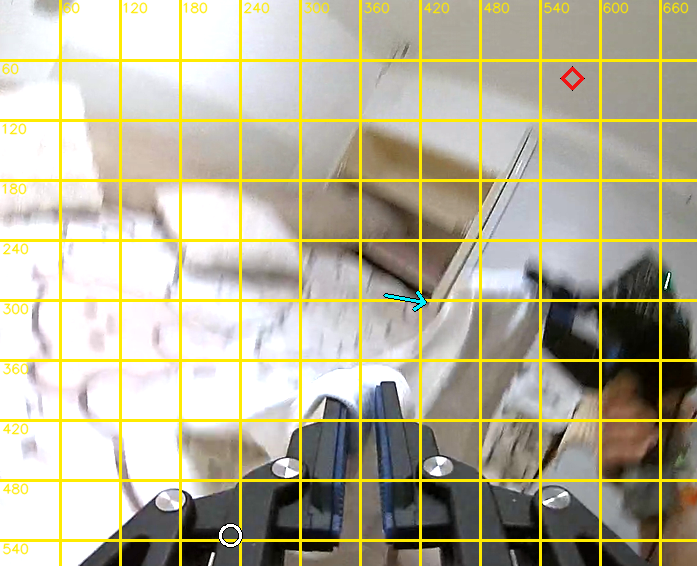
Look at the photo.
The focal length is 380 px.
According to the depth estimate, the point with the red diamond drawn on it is 92 centimetres from the camera.
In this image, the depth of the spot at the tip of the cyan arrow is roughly 145 centimetres.
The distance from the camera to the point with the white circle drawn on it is 5 centimetres.
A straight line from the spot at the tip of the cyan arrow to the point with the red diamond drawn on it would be 100 centimetres long.
